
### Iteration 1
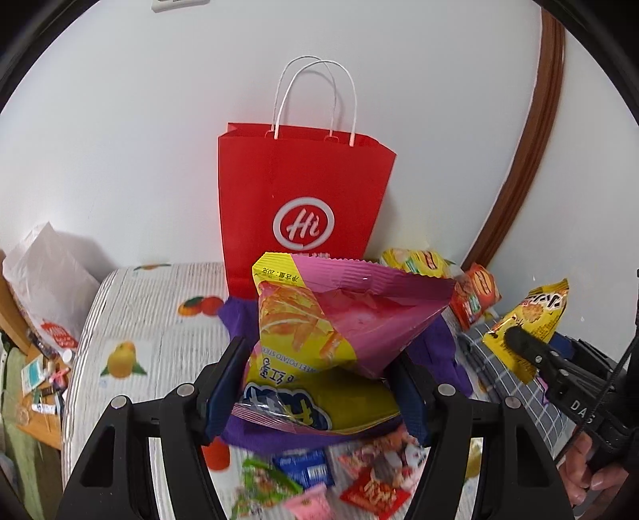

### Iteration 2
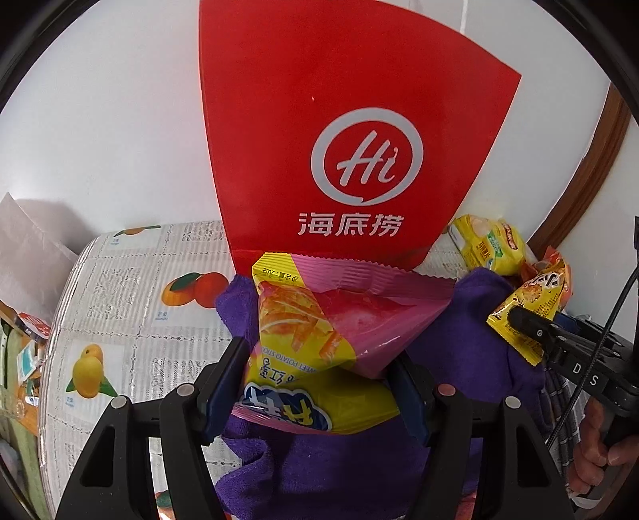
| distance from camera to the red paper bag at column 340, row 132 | 14 cm |
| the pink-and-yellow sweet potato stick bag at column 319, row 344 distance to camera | 8 cm |
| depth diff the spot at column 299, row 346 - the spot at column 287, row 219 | -11 cm |
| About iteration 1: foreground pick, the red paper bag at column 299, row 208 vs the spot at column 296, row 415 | The spot at column 296, row 415 |
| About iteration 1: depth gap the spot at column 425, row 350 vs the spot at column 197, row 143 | 7 cm |
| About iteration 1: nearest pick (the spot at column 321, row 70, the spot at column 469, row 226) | The spot at column 321, row 70 |
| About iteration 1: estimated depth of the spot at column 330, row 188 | 29 cm |
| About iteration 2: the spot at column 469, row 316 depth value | 25 cm |
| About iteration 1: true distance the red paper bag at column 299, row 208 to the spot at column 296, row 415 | 27 cm |
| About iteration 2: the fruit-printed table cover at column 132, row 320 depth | 22 cm |
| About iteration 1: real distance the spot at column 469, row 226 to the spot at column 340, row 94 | 50 cm |
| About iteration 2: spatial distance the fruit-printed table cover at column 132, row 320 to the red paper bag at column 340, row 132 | 27 cm |
